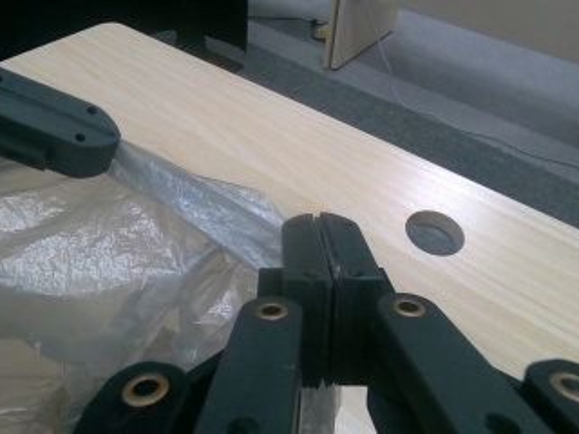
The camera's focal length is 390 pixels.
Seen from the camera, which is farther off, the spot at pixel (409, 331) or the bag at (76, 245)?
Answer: Looks like the bag at (76, 245).
